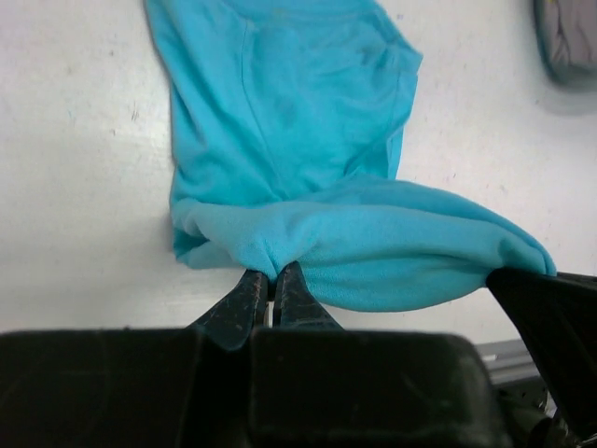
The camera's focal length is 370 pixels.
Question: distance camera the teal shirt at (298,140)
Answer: 30.5 cm or so.

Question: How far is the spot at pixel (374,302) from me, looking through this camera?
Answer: Estimated at 16.5 cm.

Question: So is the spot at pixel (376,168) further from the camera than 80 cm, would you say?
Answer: no

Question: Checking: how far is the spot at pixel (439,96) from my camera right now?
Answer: It's about 38.4 cm away.

